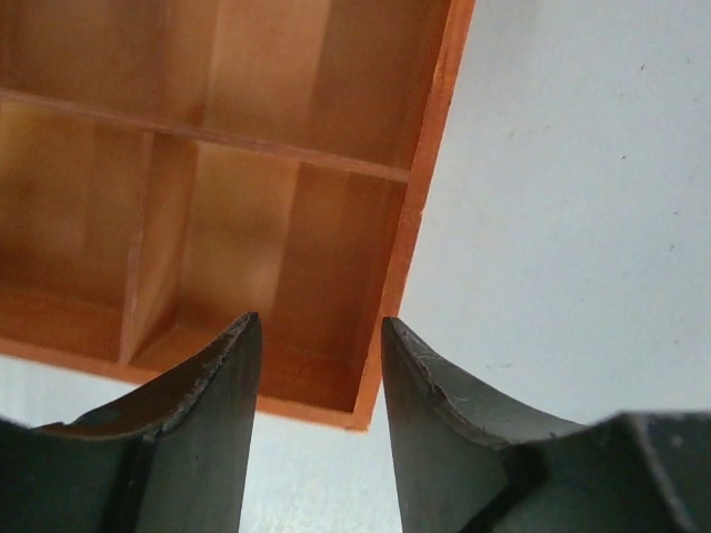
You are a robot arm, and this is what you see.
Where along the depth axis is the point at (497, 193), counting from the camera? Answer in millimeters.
Estimated at 198 mm.
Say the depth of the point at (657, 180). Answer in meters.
The camera is 0.197 m from the point at (657, 180).
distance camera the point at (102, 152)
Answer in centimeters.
Approximately 19.4 cm.
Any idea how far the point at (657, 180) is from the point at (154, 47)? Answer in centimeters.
Around 20.8 cm.
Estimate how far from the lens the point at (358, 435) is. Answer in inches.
The depth is 8.7 in.
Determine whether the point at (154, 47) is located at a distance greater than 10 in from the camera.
no
